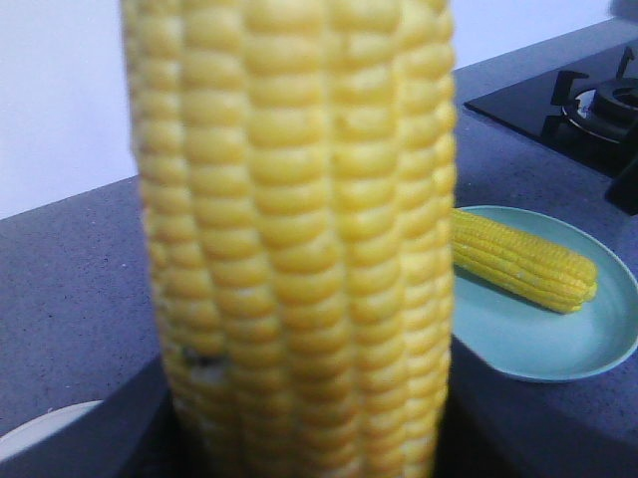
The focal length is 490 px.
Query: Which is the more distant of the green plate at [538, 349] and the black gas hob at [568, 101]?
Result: black gas hob
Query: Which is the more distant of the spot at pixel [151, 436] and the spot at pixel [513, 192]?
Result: spot at pixel [513, 192]
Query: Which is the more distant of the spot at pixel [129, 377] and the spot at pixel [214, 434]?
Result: spot at pixel [129, 377]
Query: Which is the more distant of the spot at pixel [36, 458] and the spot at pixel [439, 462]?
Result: spot at pixel [439, 462]
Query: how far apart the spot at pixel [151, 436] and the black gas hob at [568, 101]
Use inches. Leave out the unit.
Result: 29.5
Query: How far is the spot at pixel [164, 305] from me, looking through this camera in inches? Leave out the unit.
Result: 2.9
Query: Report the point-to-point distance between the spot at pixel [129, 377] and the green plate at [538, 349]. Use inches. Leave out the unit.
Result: 12.1
